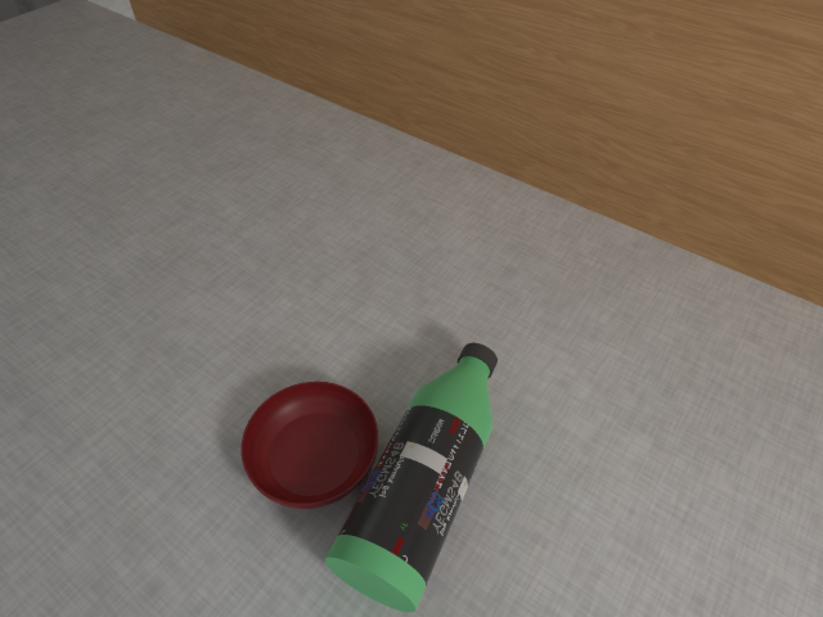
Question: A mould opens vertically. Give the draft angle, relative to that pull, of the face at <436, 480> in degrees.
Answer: 63°

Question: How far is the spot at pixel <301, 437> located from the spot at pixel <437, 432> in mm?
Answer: 121 mm

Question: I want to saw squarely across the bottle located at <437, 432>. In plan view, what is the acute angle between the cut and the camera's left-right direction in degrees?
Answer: 24°

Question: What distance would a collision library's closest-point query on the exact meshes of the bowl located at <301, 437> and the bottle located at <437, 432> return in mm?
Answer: 5 mm

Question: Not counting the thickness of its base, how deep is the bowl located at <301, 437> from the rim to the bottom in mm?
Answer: 23 mm

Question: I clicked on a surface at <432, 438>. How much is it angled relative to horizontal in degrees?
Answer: 1°

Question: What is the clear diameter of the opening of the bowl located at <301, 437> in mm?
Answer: 98 mm

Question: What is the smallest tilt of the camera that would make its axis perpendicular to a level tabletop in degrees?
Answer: 40°

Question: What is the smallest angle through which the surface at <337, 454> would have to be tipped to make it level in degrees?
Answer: 0°

